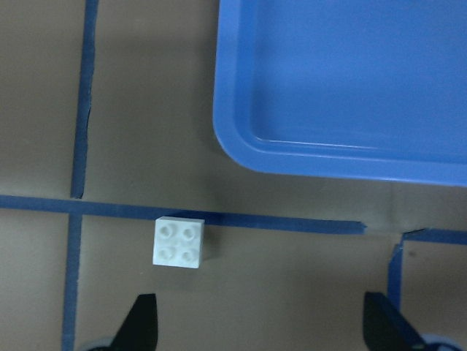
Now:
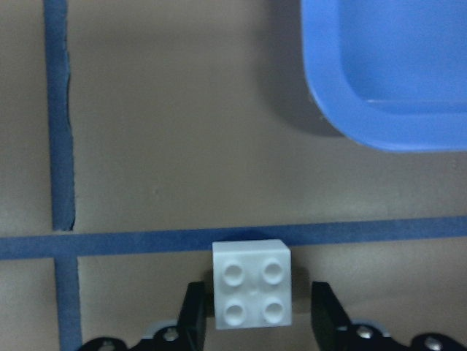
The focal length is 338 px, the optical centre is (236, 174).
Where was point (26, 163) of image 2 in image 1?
[60, 156]
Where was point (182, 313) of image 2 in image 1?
on the gripper
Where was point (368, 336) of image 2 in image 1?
on the gripper
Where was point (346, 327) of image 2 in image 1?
on the gripper
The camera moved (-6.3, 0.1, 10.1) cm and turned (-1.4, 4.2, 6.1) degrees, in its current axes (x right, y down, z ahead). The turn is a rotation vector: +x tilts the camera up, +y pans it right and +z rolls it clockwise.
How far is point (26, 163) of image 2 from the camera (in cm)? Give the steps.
Match in image 1: (60, 156)
Lens distortion: small
Without the rotation = (60, 156) rotated by (1.4, -4.2, -6.1) degrees = (26, 168)
Parallax in y = 168 - 163 = 5 px, too small to triangulate
Depth ≈ 15.6 cm
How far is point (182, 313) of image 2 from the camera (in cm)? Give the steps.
Match in image 1: it moves with the camera, so can't triangulate
Depth ≈ 12.7 cm
